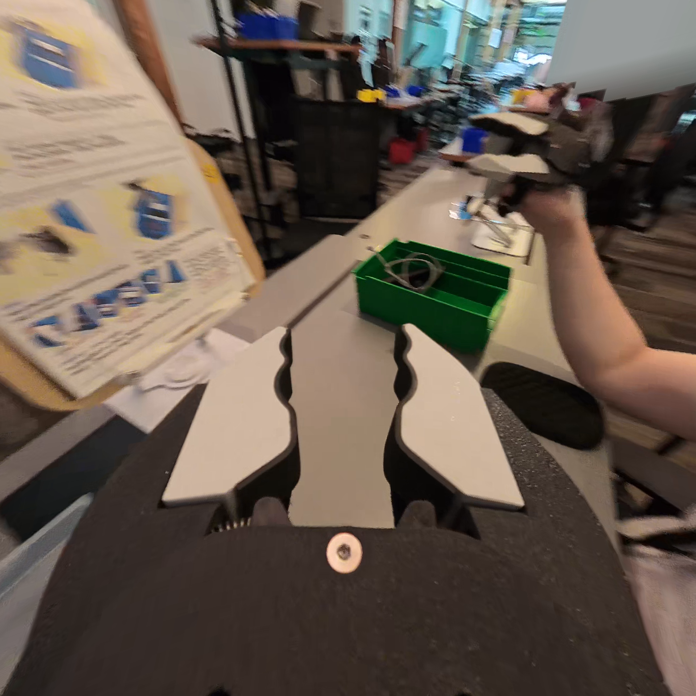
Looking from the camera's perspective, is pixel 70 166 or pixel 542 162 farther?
pixel 542 162

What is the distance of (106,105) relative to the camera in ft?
1.062

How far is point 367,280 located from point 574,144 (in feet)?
1.166

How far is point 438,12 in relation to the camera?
499.5cm

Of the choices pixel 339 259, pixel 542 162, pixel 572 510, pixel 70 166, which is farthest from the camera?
pixel 339 259

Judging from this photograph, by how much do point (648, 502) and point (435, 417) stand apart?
75.3cm

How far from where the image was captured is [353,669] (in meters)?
0.038

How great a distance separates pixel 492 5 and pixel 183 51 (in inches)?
194.38

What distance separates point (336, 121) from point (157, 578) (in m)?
1.867

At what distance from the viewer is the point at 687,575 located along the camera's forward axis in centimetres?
32.2

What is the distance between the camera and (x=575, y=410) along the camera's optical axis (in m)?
0.470

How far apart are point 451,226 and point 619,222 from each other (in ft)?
4.496

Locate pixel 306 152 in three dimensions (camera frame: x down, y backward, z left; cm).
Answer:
(-104.4, -155.6, 22.3)

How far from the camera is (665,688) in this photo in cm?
4.0

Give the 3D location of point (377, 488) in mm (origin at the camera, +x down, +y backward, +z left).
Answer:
(190, -396, -40)

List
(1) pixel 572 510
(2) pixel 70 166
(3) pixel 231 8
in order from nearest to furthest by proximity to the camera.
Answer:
(1) pixel 572 510
(2) pixel 70 166
(3) pixel 231 8

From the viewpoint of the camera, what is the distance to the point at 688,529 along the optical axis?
1.117ft

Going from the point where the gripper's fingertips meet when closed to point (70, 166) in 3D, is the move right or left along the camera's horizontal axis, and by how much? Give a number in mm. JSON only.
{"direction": "left", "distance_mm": 285}

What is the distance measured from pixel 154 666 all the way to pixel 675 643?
0.496 m

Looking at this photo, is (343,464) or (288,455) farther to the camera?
(343,464)

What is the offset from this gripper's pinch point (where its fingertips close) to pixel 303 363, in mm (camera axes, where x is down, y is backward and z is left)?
(39, -414, 83)

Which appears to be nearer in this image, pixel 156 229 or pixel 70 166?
pixel 70 166

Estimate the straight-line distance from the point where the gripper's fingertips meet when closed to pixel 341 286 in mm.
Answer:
627

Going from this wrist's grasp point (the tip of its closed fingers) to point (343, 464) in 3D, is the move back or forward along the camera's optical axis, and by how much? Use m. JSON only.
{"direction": "forward", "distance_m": 0.275}

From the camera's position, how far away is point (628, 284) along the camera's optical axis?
2074 millimetres

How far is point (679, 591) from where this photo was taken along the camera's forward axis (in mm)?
315

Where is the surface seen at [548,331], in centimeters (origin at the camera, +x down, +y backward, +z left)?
(-3.5, -64.1, -44.0)
